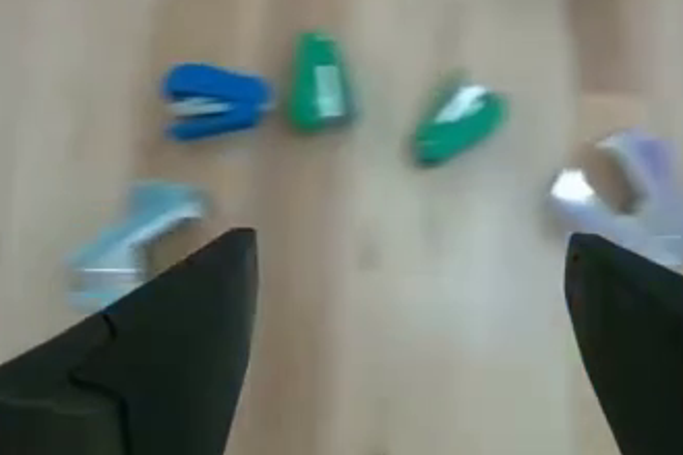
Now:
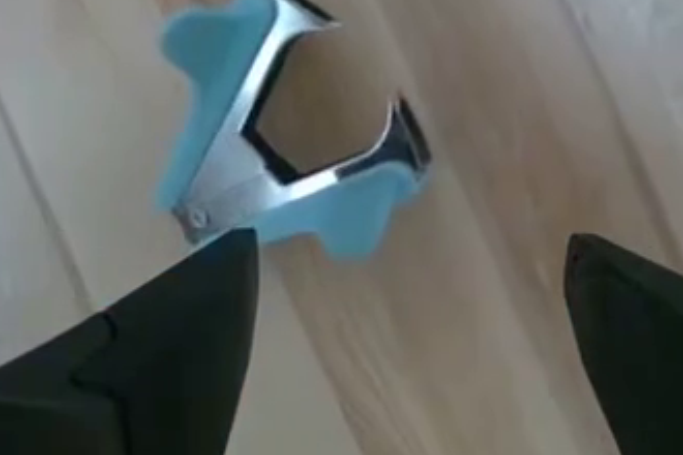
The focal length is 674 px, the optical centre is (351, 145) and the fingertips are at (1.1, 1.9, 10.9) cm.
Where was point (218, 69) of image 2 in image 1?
[140, 210]
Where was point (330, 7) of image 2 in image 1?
[215, 212]
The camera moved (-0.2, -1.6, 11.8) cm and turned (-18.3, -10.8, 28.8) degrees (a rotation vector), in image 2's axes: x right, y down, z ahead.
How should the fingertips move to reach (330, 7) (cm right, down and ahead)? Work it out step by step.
In image 1: (215, 212)
Lens distortion: small
Corrected for the turn = (215, 212) rotated by (18.3, 10.8, -28.8) degrees = (334, 29)
Shift in y = 29 - 7 = 22 px
Pixels from centre = 29 - 145 = -116 px
Depth = (focal length * move down - pixels from centre * move ahead) / shift = (674 * (-1.6) - (-116) * 11.8) / 22 = (-1078.4 - (-1368.8)) / 22 = 290.4 / 22 = 13.2 cm
Right of the camera = (x - centre x) * depth / focal length = (330 - 351) * 13.2 / 674 = -0.4 cm
Down from the camera = (y - centre y) * depth / focal length = (7 - 145) * 13.2 / 674 = -2.7 cm
From the fingertips = (right, down, depth) - fingertips = (-0.4, -2.7, 13.2) - (1.1, 1.9, 10.9) = (-1.5, -4.6, 2.3) cm
Would closing now pinch that exact spot? no
